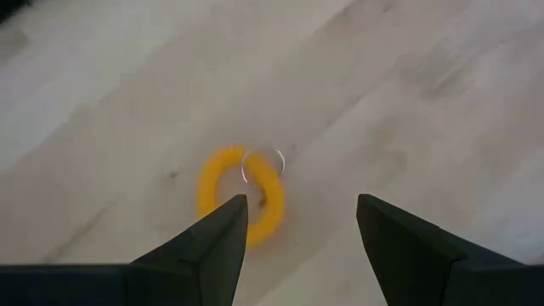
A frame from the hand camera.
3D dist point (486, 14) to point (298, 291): 21.8 cm.
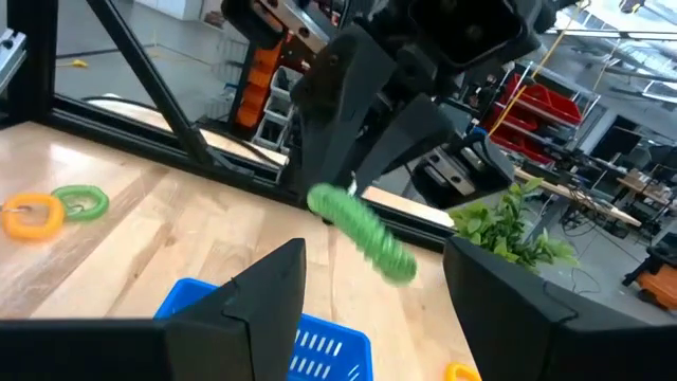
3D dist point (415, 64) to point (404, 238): 42.5 cm.
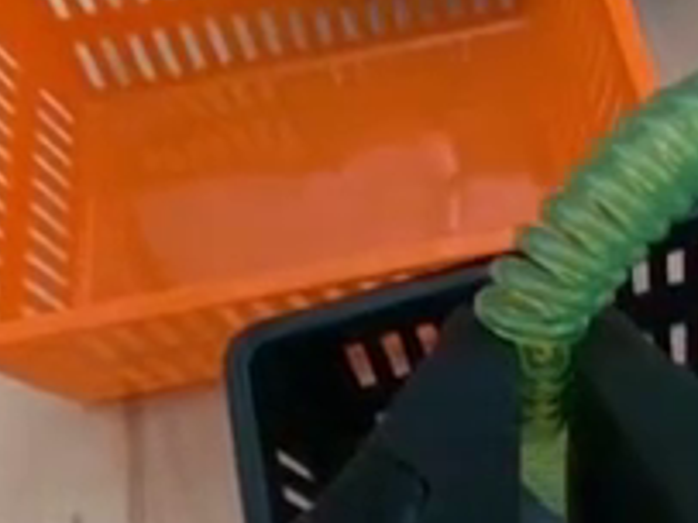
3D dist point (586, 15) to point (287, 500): 11.9 cm.
